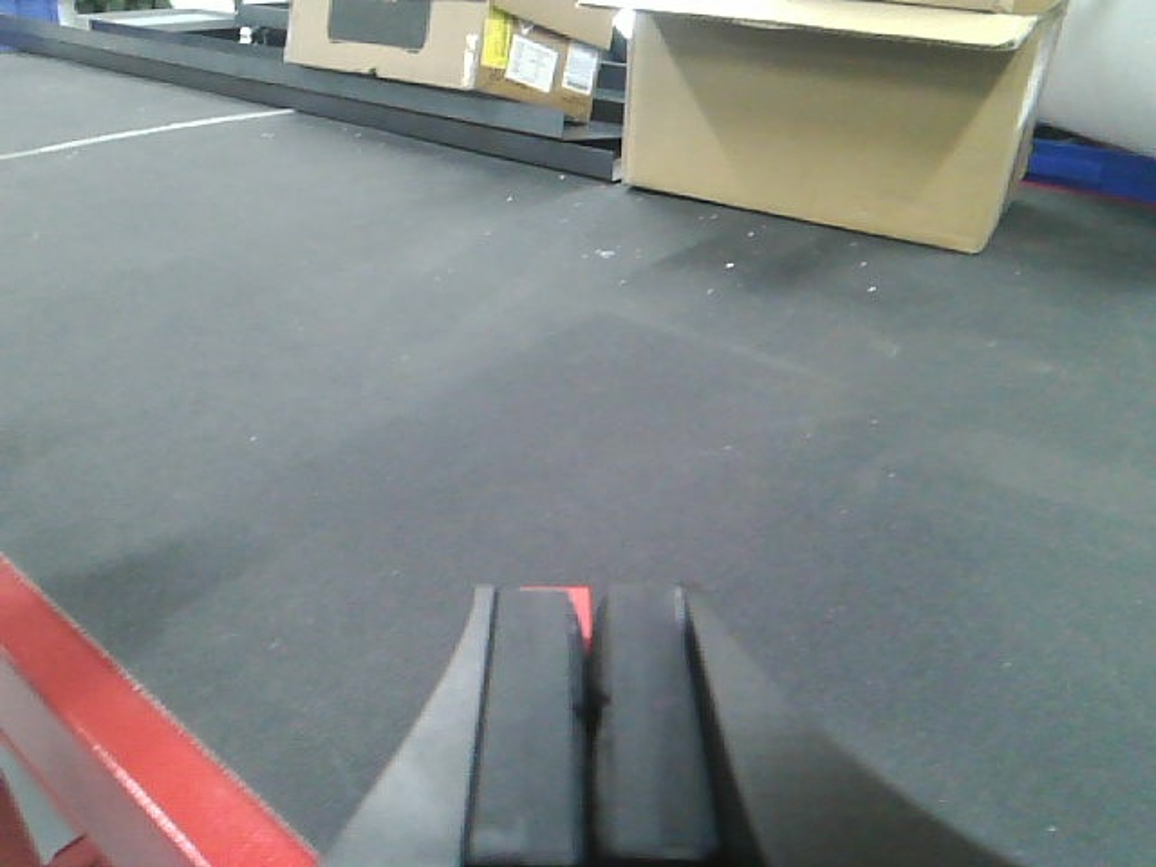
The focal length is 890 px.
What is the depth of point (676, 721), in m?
0.095
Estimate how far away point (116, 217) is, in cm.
102.1
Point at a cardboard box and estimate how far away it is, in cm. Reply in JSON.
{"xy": [869, 116], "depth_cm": 95.8}
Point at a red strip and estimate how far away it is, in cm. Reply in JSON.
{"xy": [154, 802], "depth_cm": 36.9}
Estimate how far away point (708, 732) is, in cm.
9.1
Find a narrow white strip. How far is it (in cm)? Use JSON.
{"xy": [255, 116], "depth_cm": 148.0}
